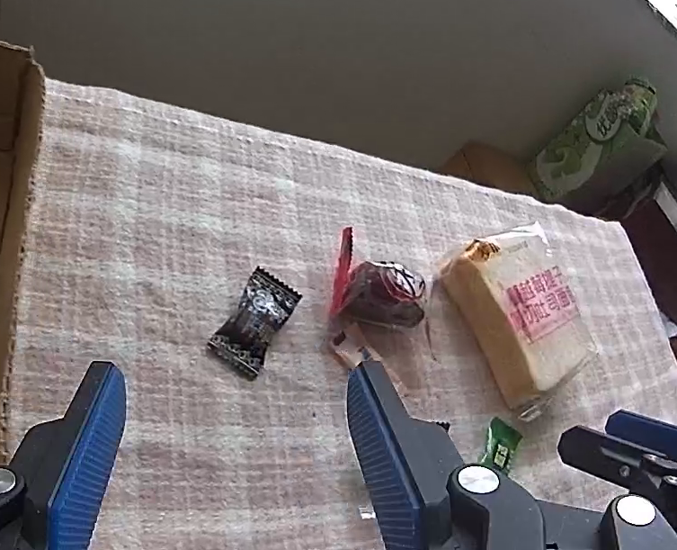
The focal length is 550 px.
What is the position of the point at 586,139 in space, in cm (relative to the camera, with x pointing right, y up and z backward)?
(47.8, 24.0, -95.3)

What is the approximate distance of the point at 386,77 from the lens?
2.665 feet

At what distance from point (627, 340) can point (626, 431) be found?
0.224 metres

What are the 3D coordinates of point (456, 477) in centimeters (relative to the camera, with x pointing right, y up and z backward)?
(1.9, -3.1, -8.2)

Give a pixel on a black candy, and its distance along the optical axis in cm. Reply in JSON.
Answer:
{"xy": [254, 323], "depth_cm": 26.1}

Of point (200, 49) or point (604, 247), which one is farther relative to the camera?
point (200, 49)

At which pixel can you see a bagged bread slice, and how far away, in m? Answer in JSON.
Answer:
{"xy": [518, 328], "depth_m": 0.333}

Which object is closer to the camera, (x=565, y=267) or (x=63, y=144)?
(x=63, y=144)

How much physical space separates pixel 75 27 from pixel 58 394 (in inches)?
22.77

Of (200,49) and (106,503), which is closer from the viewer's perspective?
(106,503)

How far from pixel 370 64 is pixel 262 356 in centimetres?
63.3

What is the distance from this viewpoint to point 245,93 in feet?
2.532

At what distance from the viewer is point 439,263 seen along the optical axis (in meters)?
0.373

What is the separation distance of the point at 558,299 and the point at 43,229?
1.036 ft

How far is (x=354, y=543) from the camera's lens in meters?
0.238

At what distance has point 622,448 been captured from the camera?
0.695 feet

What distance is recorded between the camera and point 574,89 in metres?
0.917

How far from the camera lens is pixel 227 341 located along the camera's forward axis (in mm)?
256

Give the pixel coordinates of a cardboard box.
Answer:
[19, 211]

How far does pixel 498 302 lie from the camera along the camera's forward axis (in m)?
0.335
